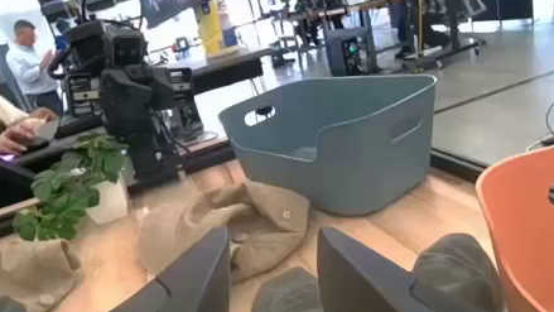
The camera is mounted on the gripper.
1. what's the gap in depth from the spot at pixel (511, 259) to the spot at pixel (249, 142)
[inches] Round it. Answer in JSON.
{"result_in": 15}
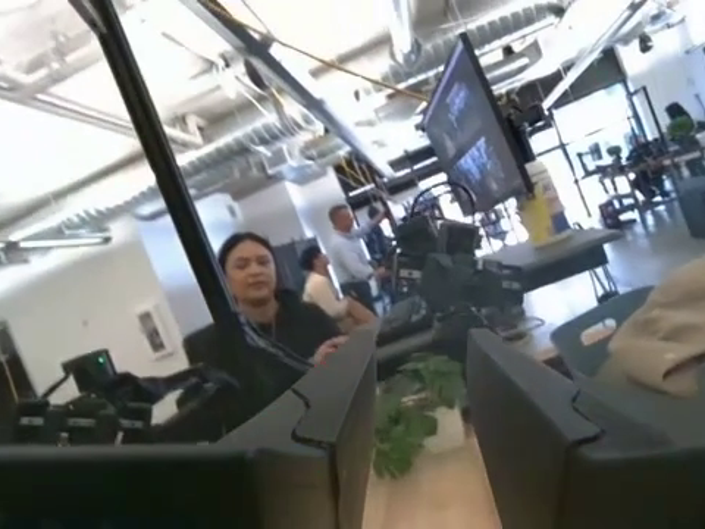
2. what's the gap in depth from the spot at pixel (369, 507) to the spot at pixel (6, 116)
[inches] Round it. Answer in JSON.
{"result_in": 111}
